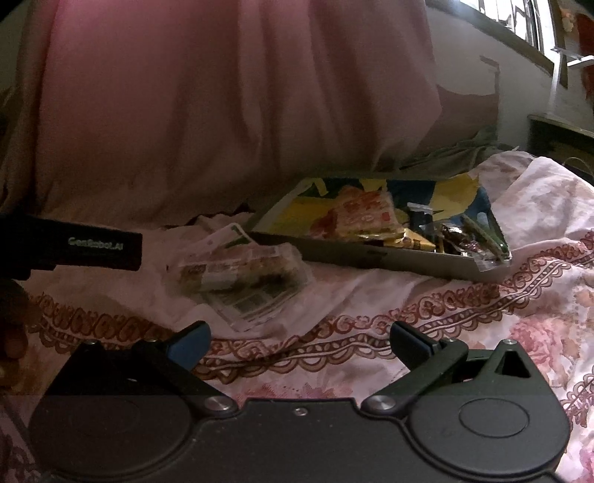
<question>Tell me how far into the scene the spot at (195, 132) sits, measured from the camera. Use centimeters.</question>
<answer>About 46.8 cm from the camera.</answer>
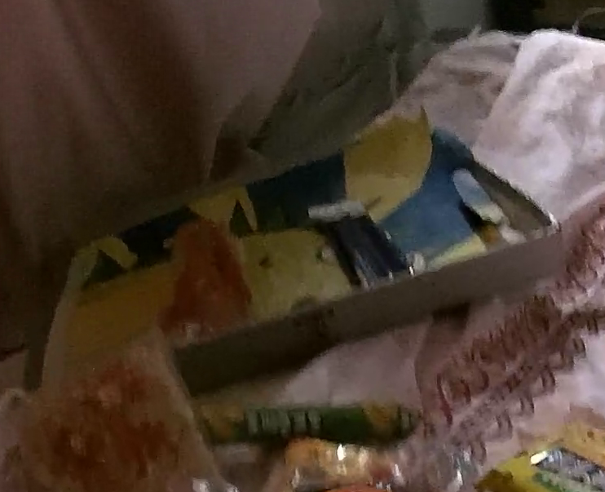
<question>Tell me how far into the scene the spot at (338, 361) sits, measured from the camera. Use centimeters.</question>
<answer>About 33.3 cm from the camera.</answer>
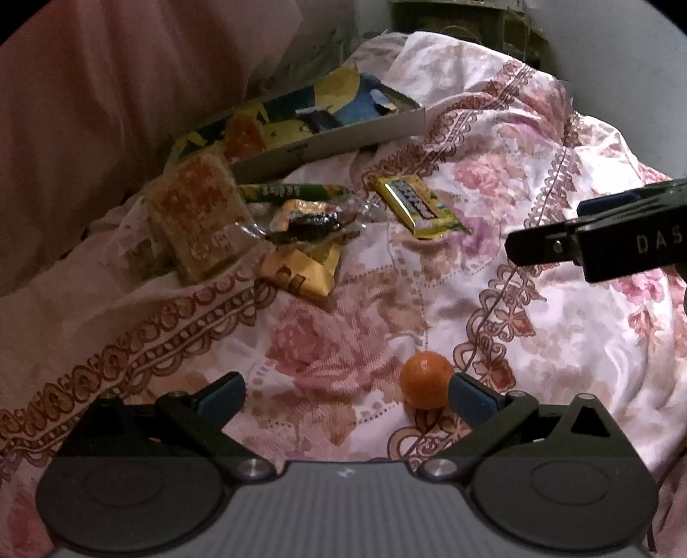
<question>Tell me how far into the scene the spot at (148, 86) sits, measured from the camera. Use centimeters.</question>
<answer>About 33.6 cm from the camera.</answer>
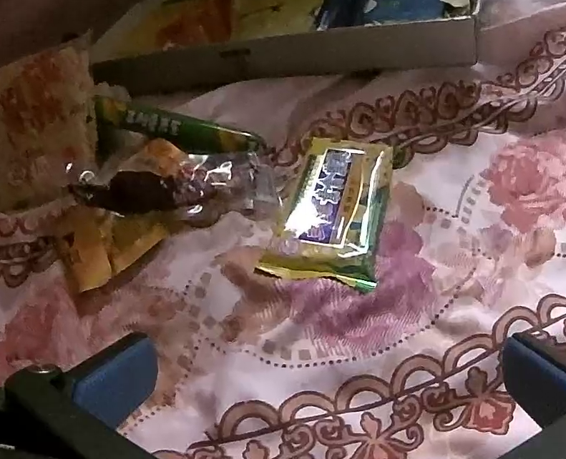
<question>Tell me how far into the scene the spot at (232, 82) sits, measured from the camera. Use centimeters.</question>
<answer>About 37.9 cm from the camera.</answer>
